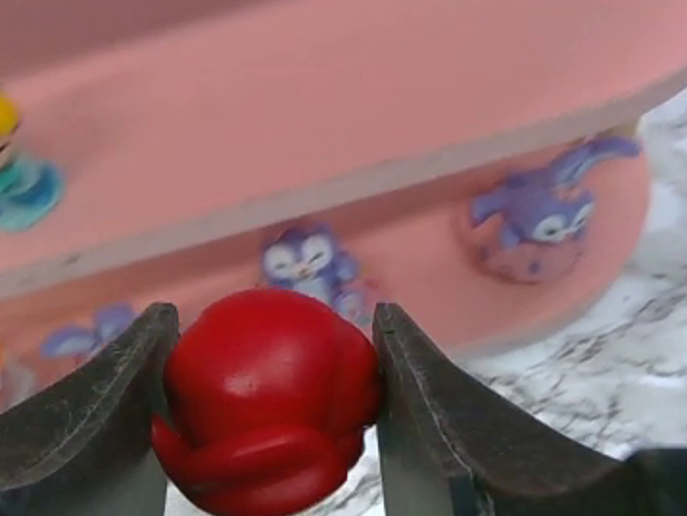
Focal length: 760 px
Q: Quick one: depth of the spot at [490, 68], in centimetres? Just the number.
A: 21.9
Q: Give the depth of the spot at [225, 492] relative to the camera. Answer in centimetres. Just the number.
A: 10.6
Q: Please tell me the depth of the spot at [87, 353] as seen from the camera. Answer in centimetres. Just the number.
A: 30.3
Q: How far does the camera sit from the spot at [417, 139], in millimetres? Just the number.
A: 211
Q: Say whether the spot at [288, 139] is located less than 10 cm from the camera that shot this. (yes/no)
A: No.
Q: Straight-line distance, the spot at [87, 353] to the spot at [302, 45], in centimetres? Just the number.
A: 15.6
